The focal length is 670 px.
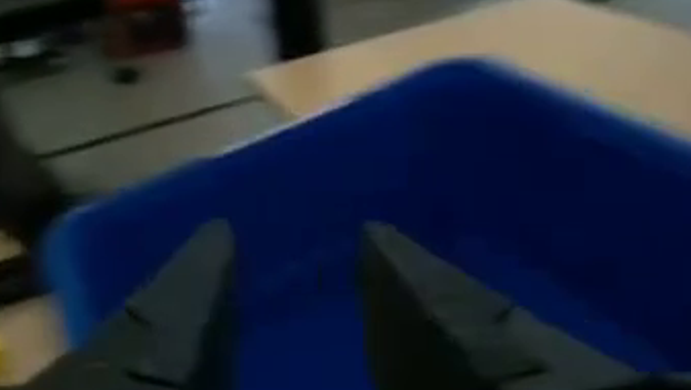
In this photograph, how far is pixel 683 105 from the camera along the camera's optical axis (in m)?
1.086

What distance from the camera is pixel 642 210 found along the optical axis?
579 mm

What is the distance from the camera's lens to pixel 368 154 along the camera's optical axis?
26.01 inches

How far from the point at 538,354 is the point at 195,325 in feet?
0.117

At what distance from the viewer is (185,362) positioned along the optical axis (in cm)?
6.9

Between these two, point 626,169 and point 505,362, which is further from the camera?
point 626,169

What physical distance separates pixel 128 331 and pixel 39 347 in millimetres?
732

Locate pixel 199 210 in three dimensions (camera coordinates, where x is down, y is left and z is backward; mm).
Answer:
(14, 131, -590)

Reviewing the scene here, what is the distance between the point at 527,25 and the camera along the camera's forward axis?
56.70 inches

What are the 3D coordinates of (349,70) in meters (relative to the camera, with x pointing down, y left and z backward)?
(-0.246, -0.004, -1.326)

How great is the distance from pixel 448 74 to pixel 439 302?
1.951ft

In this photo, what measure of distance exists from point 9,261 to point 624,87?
97.8 cm

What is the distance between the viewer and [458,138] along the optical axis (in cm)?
69.3

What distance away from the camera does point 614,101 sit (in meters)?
1.111

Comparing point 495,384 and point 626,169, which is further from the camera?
point 626,169

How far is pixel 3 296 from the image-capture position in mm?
777

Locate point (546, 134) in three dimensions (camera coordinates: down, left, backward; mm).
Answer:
(-55, -173, -626)

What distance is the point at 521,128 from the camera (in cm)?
64.7

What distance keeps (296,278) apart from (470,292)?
1.972 feet

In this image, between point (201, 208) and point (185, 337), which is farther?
point (201, 208)

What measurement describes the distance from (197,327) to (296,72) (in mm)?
1297
